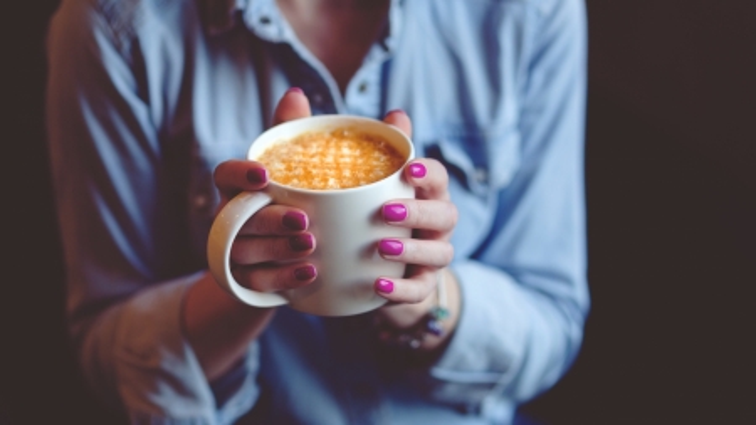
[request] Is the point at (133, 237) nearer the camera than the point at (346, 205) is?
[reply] no
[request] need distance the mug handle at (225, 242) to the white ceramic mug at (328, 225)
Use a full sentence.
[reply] In the real scene, the mug handle at (225, 242) and the white ceramic mug at (328, 225) are separated by 5.3 cm, point to point.
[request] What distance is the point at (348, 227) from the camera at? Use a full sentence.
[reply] The point at (348, 227) lies at roughly 46.5 cm from the camera.
